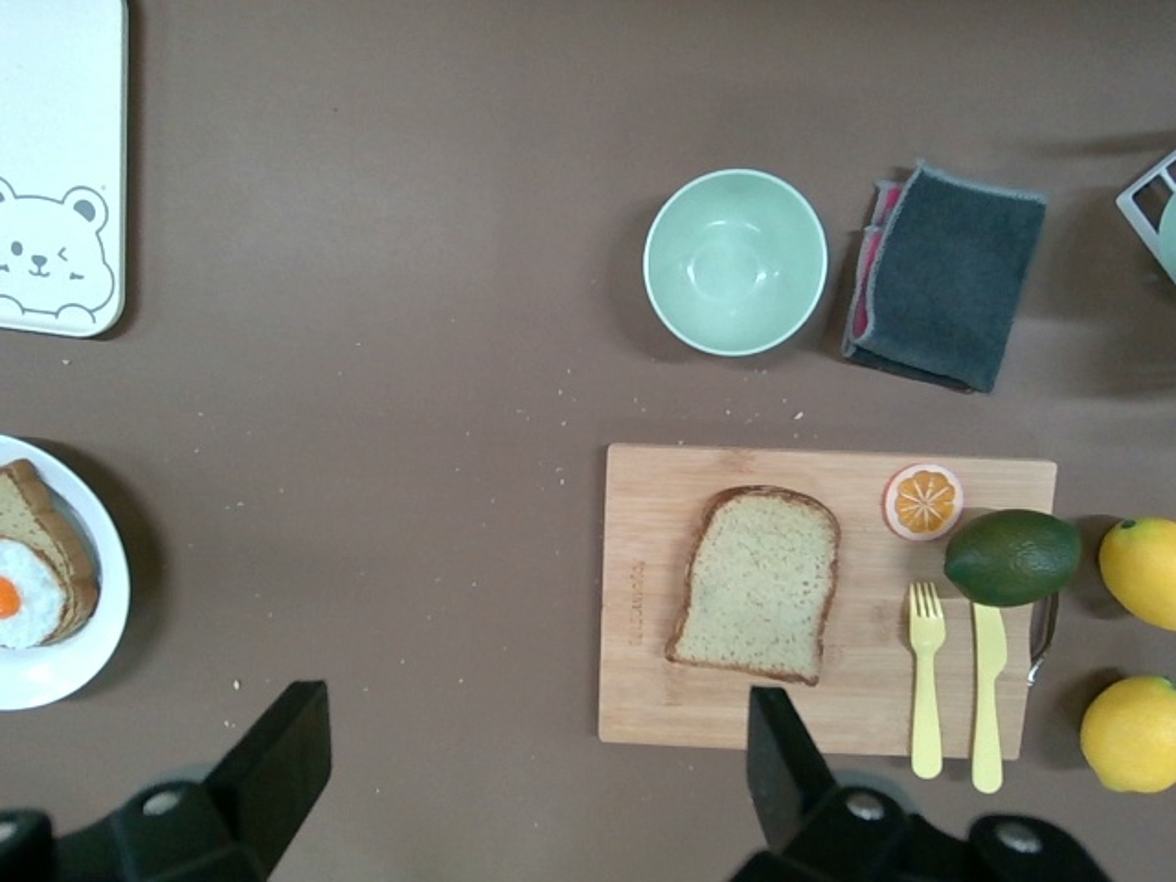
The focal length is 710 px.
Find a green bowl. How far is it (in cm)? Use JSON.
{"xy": [737, 256], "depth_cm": 50.2}
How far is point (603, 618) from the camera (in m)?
0.548
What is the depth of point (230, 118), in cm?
52.0
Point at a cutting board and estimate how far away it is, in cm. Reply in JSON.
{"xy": [655, 702], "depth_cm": 55.6}
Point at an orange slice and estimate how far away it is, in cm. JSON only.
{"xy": [925, 495], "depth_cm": 51.7}
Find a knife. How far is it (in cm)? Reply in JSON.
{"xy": [989, 625], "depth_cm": 52.9}
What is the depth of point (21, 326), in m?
0.544
